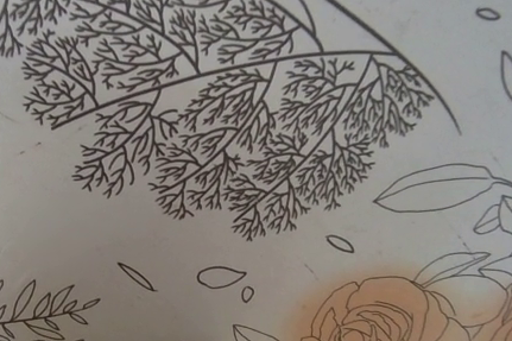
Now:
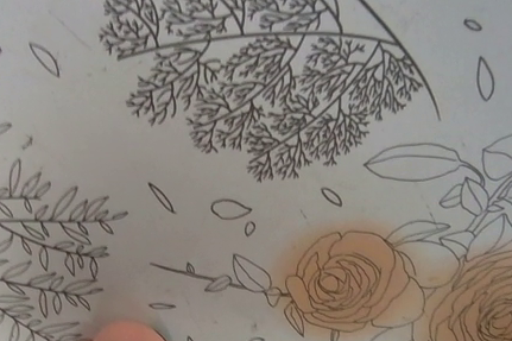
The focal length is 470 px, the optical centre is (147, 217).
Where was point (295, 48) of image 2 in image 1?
[267, 79]
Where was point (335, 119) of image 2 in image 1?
[331, 154]
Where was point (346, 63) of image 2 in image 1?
[334, 87]
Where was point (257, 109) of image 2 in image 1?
[232, 159]
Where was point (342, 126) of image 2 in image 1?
[341, 161]
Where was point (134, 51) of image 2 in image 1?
[70, 116]
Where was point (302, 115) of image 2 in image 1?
[289, 157]
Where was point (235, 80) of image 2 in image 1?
[200, 129]
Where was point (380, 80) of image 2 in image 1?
[380, 99]
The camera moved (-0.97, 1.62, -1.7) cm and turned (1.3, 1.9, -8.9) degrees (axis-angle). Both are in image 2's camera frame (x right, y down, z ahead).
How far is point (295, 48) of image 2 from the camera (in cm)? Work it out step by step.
Same point in image 1: (267, 79)
Lens distortion: small
Without the rotation = (267, 79) rotated by (-1.3, -1.9, 8.9) degrees = (269, 110)
Shift in y = 110 − 48 = 62 px
Pixels from centre = 110 − 217 = -107 px
Depth = (focal length × move down − pixels from centre × move ahead) ÷ shift = (470 × 1.62 − (-107) × (-1.7)) ÷ 62 = (761.4 − 181.9) ÷ 62 = 579.5 ÷ 62 = 9.3 cm
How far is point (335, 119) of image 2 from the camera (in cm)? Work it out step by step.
Same point in image 1: (331, 154)
Lens distortion: small
Without the rotation = (331, 154) rotated by (-1.3, -1.9, 8.9) degrees = (320, 193)
Shift in y = 193 − 119 = 74 px
Pixels from centre = 193 − 217 = -24 px
Depth = (focal length × move down − pixels from centre × move ahead) ÷ shift = (470 × 1.62 − (-24) × (-1.7)) ÷ 74 = (761.4 − 40.8) ÷ 74 = 720.6 ÷ 74 = 9.7 cm
